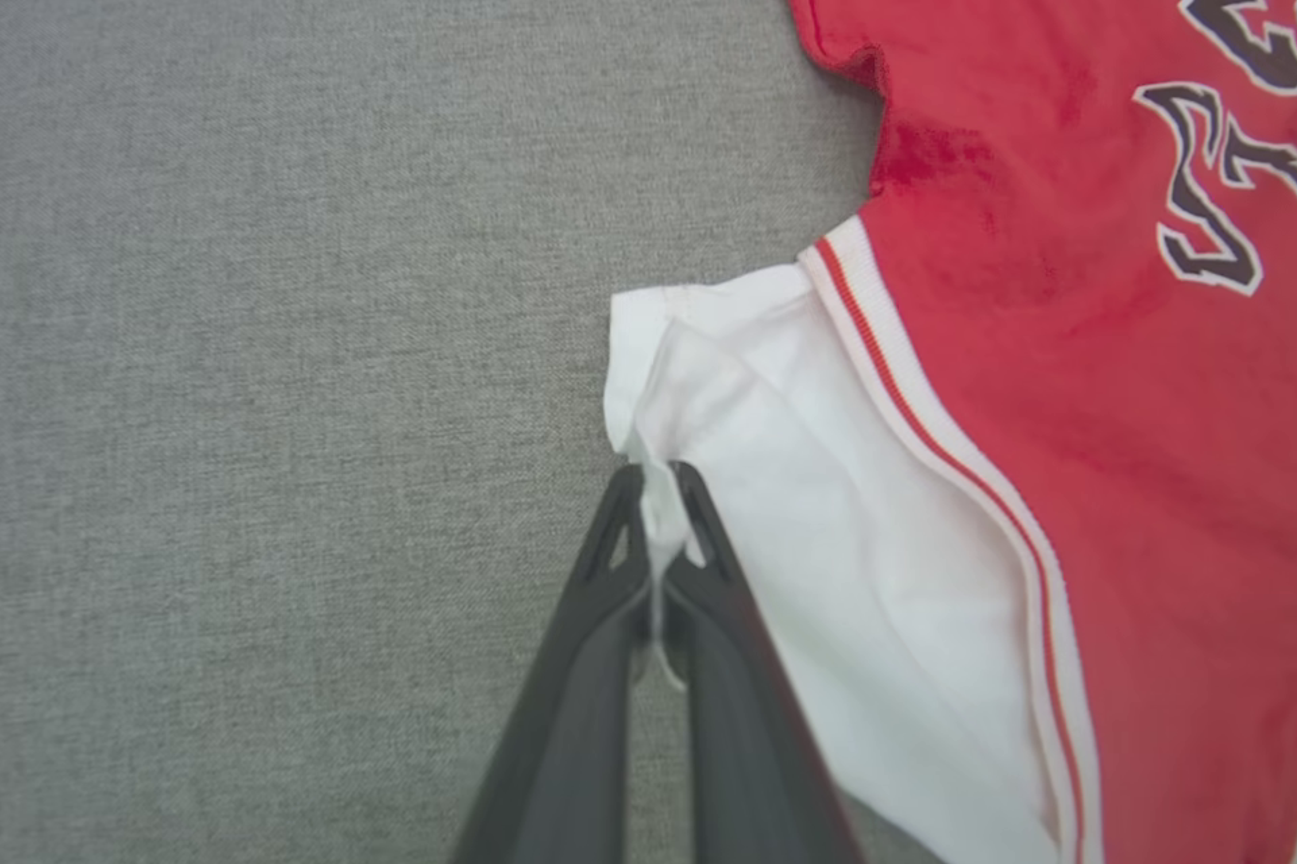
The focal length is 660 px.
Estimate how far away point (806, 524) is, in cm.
14.2
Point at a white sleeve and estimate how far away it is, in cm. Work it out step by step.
Position in the image: (873, 571)
Endpoints: (672, 287), (1057, 862)
Apparent size = sqrt((1057 - 672)^2 + (862 - 287)^2) = 692 px
True size ≈ 14.6 cm
Distance = focal length * true size / apparent size = 660 * 14.6 / 692 = 13.9 cm
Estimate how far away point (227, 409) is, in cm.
14.4
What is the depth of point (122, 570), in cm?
13.5
